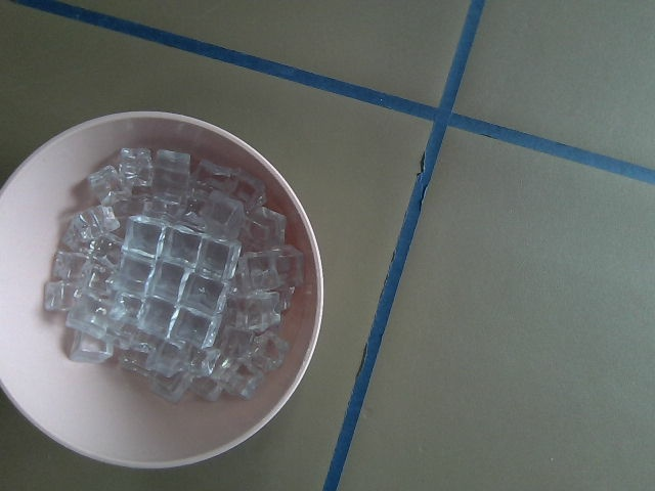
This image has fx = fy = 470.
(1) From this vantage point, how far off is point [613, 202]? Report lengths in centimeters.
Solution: The distance between the lens and point [613, 202] is 34.7 cm.
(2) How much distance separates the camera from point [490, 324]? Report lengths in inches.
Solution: Point [490, 324] has a depth from the camera of 13.9 in.
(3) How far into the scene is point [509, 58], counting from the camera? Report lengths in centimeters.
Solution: From the lens, point [509, 58] is about 34.7 cm away.
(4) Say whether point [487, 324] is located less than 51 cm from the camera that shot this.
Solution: yes
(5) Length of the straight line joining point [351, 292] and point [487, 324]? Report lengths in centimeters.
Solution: Going straight from point [351, 292] to point [487, 324] covers 10.4 cm.
